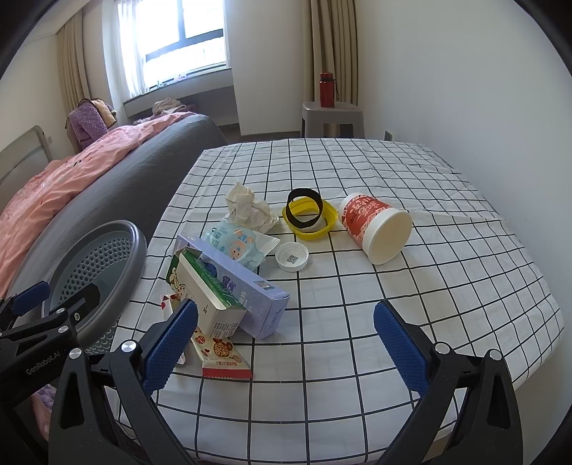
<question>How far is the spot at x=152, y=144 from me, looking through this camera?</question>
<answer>67.4 centimetres.</answer>
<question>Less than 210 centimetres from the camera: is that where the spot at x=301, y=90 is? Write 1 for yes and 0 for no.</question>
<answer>1</answer>
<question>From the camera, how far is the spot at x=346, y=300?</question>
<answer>22.1 centimetres.</answer>
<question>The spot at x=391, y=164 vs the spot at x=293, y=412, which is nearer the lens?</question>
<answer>The spot at x=293, y=412.</answer>
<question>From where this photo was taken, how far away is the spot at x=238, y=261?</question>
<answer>23.9 centimetres.</answer>
